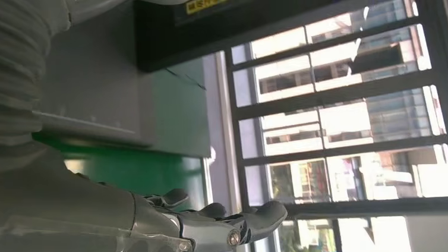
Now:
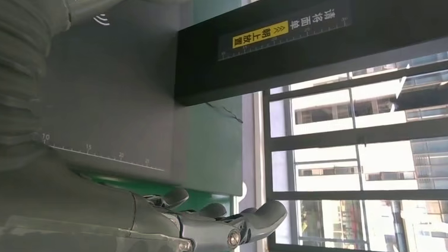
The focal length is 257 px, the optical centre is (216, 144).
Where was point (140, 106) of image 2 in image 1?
[104, 72]
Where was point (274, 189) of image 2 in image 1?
[244, 156]
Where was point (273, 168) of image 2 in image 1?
[242, 136]
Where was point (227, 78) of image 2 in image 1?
[184, 42]
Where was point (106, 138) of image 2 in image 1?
[75, 103]
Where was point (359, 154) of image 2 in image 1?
[320, 116]
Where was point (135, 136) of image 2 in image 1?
[102, 101]
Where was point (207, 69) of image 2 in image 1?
[165, 35]
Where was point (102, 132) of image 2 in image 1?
[70, 97]
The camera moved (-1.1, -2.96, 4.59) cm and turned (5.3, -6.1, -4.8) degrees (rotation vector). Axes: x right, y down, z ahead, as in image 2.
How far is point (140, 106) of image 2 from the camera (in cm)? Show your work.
Same point in image 1: (104, 72)
Lens distortion: small
Without the rotation = (104, 72) rotated by (-5.3, 6.1, 4.8) degrees = (142, 92)
Parallax in y = 92 - 106 = -14 px
Pixels from centre = 92 - 144 = -52 px
Depth = (focal length * move down - pixels from centre * move ahead) / parallax = (257 * (-2.96) - (-52) * 4.59) / (-14) = (-760.72 - (-238.68)) / (-14) = -522.04 / (-14) = 37.3 cm
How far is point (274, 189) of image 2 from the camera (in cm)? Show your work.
Same point in image 1: (244, 156)
Lens distortion: small
Without the rotation = (244, 156) rotated by (-5.3, 6.1, 4.8) degrees = (270, 184)
Parallax in y = 184 - 189 = -5 px, too small to triangulate
Depth by eye: about 235.0 cm
